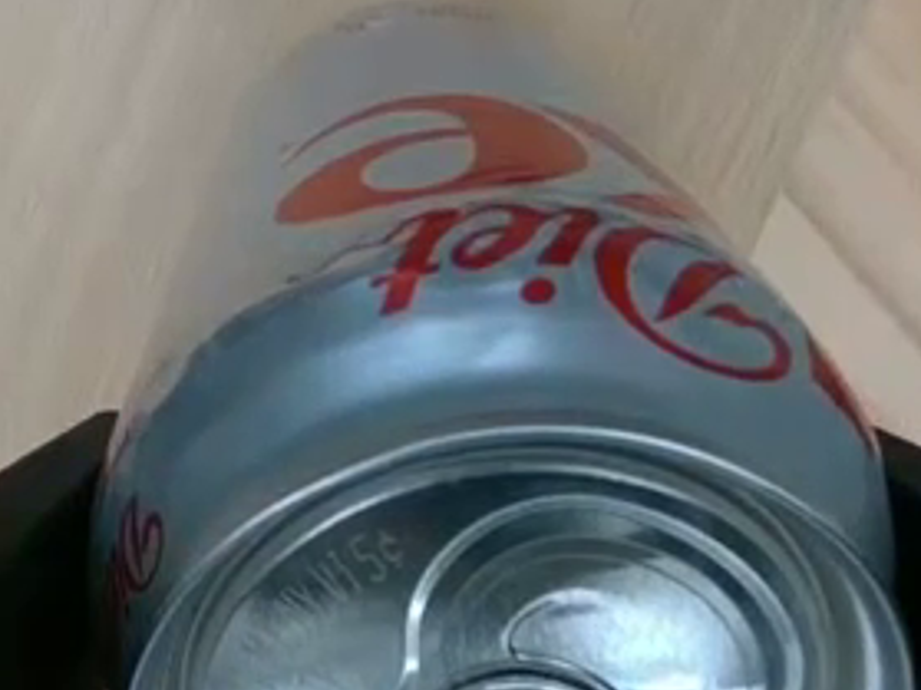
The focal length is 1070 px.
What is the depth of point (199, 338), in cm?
8.6
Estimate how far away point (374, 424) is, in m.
0.074
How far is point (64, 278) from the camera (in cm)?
20.0
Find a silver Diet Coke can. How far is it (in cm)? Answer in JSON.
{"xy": [523, 328], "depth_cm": 7.6}
